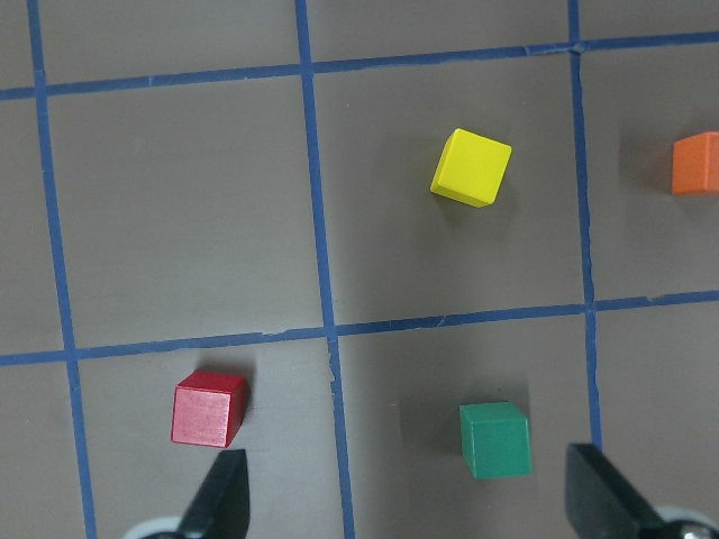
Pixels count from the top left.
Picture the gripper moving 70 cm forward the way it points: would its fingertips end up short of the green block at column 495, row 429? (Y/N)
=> N.
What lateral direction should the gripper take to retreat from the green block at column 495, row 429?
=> Left.
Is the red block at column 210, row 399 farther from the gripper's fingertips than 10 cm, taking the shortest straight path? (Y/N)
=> Y.
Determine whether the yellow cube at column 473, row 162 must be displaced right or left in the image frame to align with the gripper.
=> Left.
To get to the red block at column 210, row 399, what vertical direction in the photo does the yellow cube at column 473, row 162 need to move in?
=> Down.
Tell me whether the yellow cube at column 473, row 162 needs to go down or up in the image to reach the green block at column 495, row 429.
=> Down.
